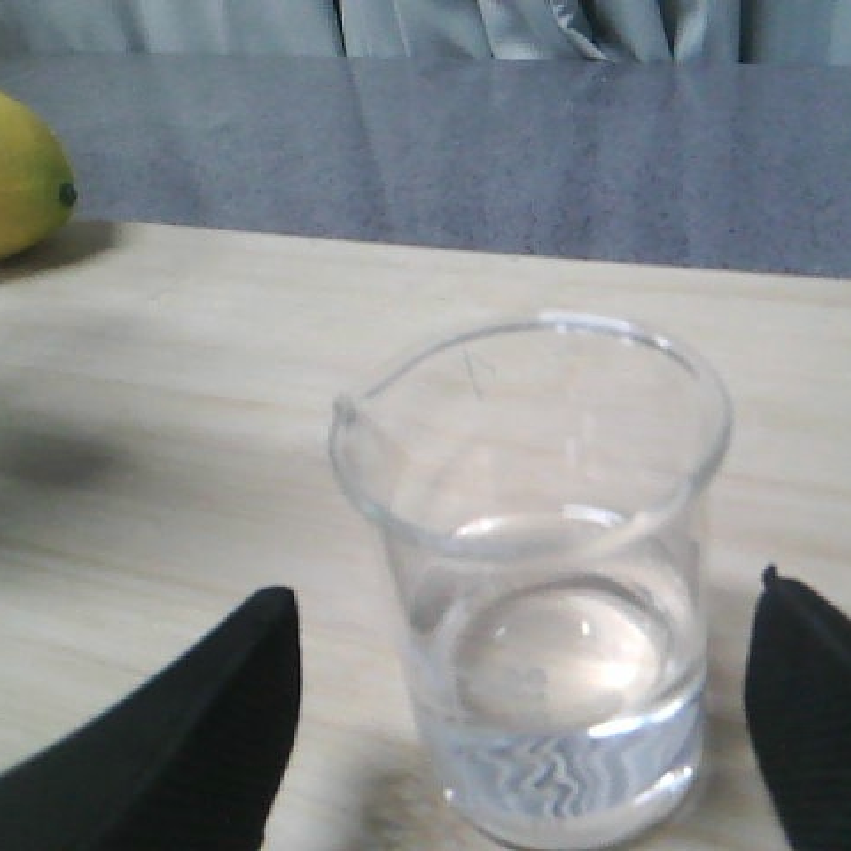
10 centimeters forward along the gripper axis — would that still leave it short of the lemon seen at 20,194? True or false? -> true
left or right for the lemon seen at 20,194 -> left
